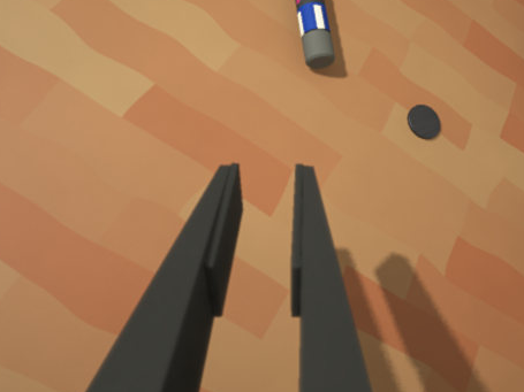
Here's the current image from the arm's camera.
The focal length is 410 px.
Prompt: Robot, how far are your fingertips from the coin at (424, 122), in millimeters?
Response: 116 millimeters.

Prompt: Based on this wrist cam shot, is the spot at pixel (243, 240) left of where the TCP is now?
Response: Yep.

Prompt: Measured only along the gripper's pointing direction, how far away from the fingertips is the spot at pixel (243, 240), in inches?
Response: 1.0 inches.

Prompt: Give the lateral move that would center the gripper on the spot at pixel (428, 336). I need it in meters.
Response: Right by 0.062 meters.

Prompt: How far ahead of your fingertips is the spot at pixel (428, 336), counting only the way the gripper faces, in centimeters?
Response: 1.1 centimeters.

